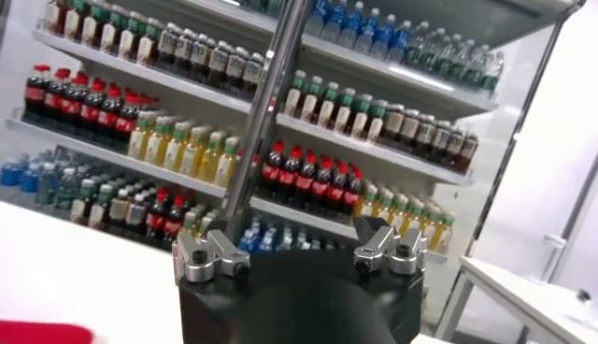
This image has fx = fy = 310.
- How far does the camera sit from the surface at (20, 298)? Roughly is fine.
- Approximately 1 foot
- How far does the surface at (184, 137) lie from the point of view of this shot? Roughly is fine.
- Approximately 4 feet
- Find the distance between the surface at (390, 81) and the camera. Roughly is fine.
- Approximately 4 feet
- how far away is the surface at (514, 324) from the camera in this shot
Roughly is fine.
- Approximately 7 feet
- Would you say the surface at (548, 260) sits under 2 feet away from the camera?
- No
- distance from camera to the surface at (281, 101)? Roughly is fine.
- Approximately 4 feet
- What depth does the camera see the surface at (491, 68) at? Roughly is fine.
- Approximately 4 feet
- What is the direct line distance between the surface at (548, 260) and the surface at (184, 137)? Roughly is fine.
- Approximately 5 feet
